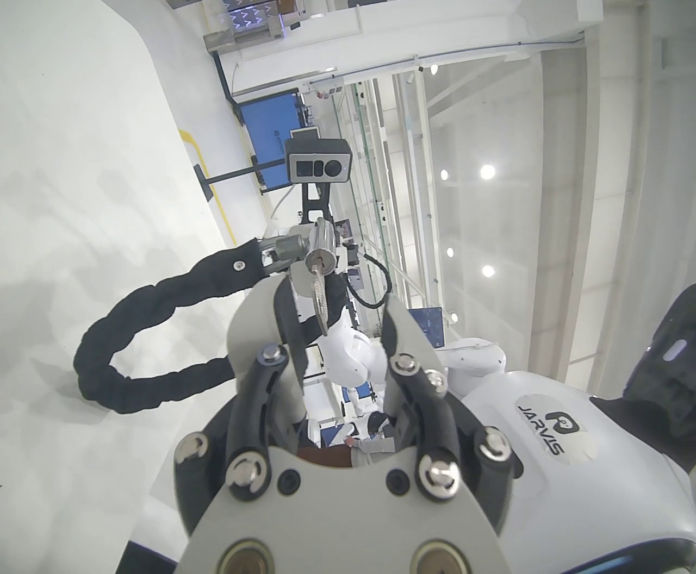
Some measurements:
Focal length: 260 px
Input: Tell me the distance from the camera to the lock @ (317, 259). Tell me briefly.
Output: Maybe 0.15 meters.
Input: Which is closer to where the photo was taken from, the point at (420, 292) or the point at (235, 149)? Tell me briefly.
Output: It looks like the point at (235, 149) is nearer.
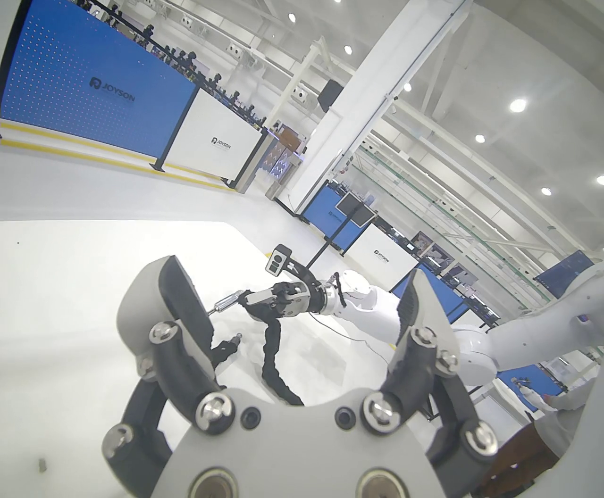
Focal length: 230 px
Input: Tell me the distance from the camera to the point at (474, 26). Tell me briefly.
Output: Maybe 2.71 meters.
Input: Which is closer to where the photo was taken from, the point at (511, 283) or the point at (351, 408)? Tell me briefly.
Output: It looks like the point at (351, 408) is nearer.
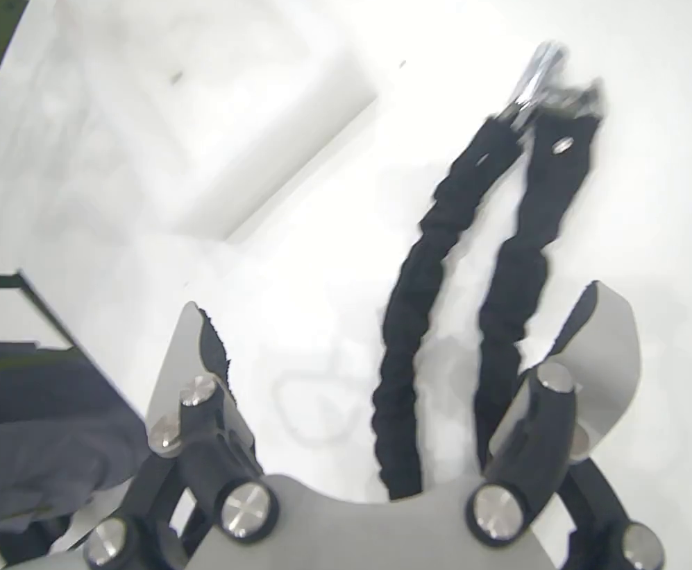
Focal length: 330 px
Input: Tell me the distance from the camera to the point at (172, 57). Tell me briefly.
Output: Maybe 0.27 meters.
Input: Which is closer to where the photo was taken from, the point at (155, 516) or the point at (377, 233)? Tell me briefly.
Output: It looks like the point at (155, 516) is nearer.
